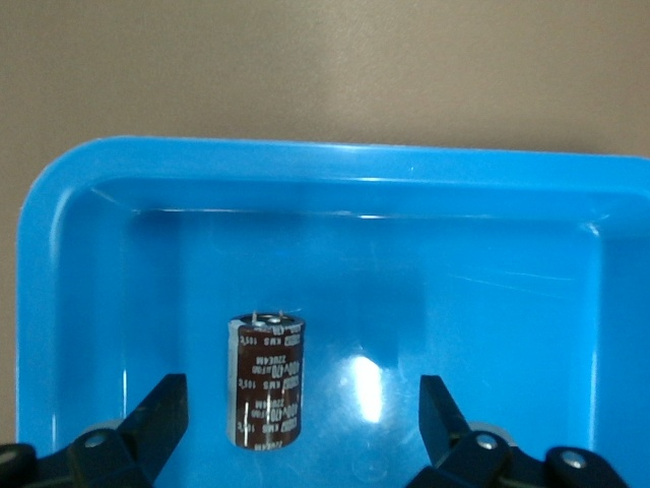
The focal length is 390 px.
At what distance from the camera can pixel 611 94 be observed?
0.183 metres

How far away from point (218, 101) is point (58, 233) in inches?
3.20

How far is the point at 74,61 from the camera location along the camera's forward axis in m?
0.163

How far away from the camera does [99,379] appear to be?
15.8cm

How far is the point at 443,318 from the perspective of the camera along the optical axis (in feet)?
0.581

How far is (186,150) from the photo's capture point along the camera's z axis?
135 mm

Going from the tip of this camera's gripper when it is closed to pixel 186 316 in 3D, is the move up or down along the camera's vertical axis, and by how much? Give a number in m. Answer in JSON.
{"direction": "up", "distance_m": 0.033}

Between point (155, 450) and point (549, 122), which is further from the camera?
point (549, 122)

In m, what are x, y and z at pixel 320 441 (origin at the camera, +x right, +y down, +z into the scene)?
(-0.003, 0.086, 0.175)

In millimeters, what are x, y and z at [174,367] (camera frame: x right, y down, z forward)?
(-66, 51, 168)

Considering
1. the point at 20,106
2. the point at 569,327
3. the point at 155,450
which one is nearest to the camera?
the point at 155,450

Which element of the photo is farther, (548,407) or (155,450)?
(548,407)

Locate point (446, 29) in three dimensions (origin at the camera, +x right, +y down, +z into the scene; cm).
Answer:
(5.3, -9.8, 17.6)

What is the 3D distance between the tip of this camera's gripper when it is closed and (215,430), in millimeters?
43

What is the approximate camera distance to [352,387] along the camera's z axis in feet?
0.574

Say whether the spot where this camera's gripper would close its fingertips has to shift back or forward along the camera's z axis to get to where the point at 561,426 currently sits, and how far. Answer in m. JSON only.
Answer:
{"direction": "forward", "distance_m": 0.020}

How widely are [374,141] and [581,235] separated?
0.347ft

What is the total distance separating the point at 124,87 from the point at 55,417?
13.1cm

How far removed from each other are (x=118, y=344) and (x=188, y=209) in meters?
0.063

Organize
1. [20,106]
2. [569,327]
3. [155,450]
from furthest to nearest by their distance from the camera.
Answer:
[569,327], [20,106], [155,450]

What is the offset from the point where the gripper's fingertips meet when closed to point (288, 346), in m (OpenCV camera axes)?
(-0.005, -0.025, -0.015)

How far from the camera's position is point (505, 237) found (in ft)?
0.584

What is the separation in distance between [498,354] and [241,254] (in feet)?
0.409

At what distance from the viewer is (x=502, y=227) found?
0.583 feet

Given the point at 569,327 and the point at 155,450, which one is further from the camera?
the point at 569,327

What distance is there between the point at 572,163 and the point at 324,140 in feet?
0.322

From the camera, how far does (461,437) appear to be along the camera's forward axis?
112 millimetres
